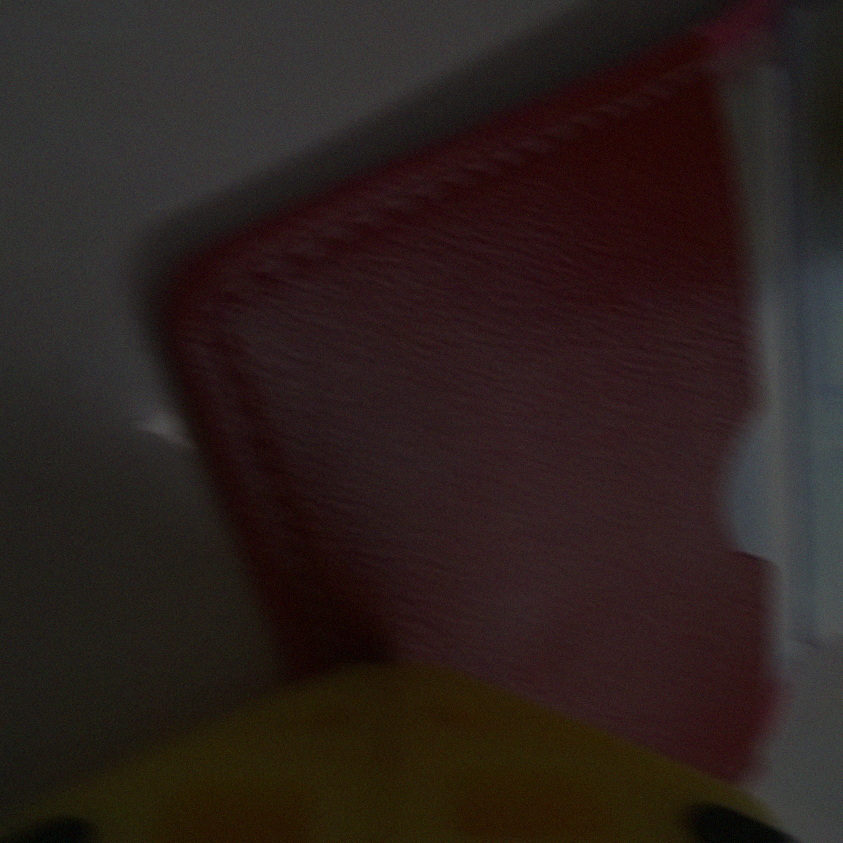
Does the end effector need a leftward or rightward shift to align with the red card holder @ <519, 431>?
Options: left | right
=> right
